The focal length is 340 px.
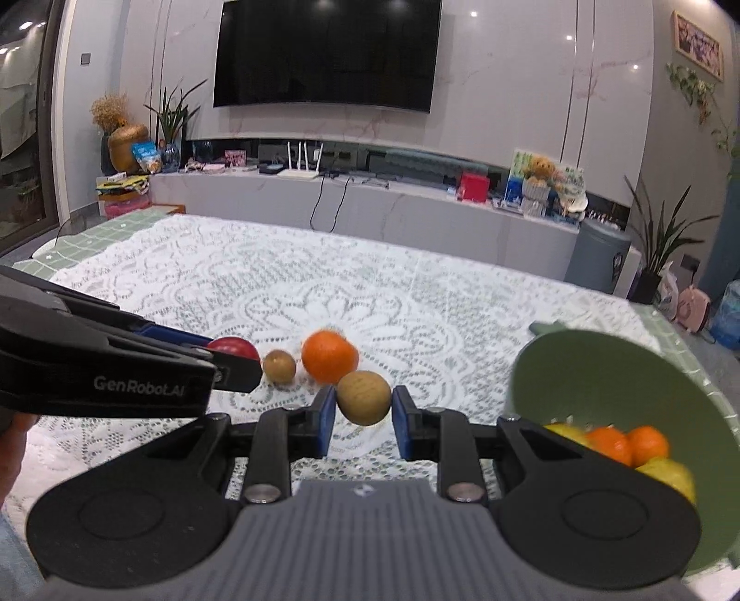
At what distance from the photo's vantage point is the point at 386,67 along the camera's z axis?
1374 millimetres

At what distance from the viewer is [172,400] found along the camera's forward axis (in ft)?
0.317

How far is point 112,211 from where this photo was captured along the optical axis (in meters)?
1.711

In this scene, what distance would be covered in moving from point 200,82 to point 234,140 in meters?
0.481

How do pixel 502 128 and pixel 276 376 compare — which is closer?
pixel 276 376

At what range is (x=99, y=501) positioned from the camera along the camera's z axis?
0.139 ft

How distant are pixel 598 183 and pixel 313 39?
166.6 cm

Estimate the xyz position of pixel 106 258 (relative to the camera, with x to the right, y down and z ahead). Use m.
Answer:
(-0.418, -0.086, 0.443)

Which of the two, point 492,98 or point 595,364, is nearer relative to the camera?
point 595,364

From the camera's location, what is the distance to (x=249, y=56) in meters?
1.452

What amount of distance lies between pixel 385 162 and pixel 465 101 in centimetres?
54.7

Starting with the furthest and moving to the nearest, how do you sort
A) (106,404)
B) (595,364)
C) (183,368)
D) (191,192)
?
(191,192) > (595,364) > (183,368) > (106,404)

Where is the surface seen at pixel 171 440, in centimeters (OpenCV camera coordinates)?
(-4.9, 3.2, 7.3)

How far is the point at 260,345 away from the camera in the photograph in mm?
309

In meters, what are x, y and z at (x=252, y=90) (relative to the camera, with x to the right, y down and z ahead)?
(-0.618, -1.219, 1.556)

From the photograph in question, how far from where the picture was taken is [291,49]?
140.4cm

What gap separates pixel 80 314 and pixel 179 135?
7.606 ft

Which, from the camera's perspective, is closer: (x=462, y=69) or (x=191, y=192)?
(x=462, y=69)

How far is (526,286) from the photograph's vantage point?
0.488 meters

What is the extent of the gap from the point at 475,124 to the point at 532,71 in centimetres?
44.4

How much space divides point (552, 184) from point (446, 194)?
22.10 inches

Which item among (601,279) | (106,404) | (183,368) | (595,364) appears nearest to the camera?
(106,404)

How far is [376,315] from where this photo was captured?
14.77 inches
